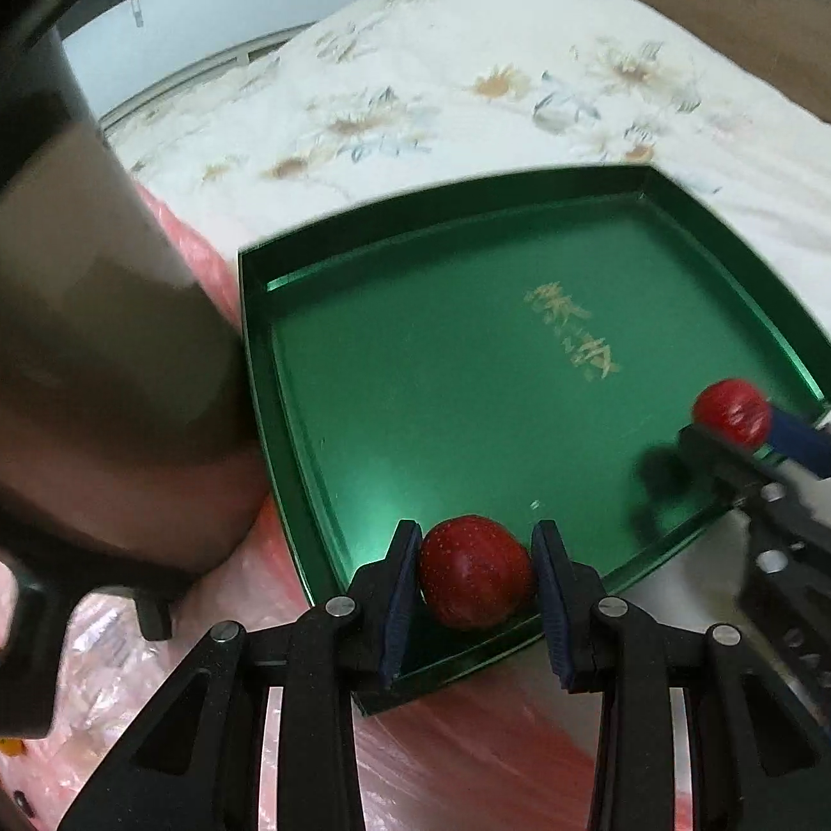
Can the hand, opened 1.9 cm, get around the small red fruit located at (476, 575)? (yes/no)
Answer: No
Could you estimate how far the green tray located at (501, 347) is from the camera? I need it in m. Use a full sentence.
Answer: Along the camera's viewing axis, the green tray located at (501, 347) is 0.181 m out.
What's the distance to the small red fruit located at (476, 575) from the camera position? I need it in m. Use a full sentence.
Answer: The small red fruit located at (476, 575) appears at a camera distance of 0.103 m.
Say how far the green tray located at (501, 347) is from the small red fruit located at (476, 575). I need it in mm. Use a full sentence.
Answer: Measured in 3D, the distance from the green tray located at (501, 347) to the small red fruit located at (476, 575) is 111 mm.
